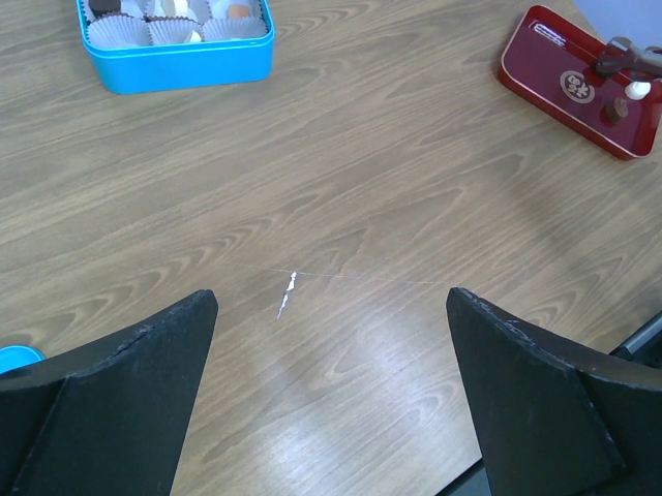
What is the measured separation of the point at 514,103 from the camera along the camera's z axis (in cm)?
54.4

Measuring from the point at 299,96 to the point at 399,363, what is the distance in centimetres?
31.9

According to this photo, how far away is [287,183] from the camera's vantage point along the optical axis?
434 millimetres

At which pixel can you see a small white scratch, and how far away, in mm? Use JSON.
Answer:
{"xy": [287, 295], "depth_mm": 397}

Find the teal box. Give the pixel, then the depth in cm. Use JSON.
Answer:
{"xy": [177, 42], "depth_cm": 42.9}

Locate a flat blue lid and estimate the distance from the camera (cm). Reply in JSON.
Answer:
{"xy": [11, 357], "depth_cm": 32.8}

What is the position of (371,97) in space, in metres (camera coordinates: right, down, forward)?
(0.046, -0.188, 0.494)

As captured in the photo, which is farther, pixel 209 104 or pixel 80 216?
pixel 209 104

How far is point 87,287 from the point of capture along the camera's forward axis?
36.1 cm

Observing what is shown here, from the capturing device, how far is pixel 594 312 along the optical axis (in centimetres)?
46.8

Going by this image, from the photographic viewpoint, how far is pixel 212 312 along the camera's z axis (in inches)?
5.77

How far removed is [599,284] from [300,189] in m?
0.374

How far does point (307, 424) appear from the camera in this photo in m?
0.365

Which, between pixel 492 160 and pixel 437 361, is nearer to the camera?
pixel 437 361

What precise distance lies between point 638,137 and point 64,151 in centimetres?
72.2

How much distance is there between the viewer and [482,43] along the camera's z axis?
0.565 m

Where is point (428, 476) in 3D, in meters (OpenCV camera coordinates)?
(0.088, 0.210, 0.373)

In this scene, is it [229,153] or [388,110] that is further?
[388,110]

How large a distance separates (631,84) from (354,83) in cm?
42.0

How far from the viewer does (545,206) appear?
0.501m
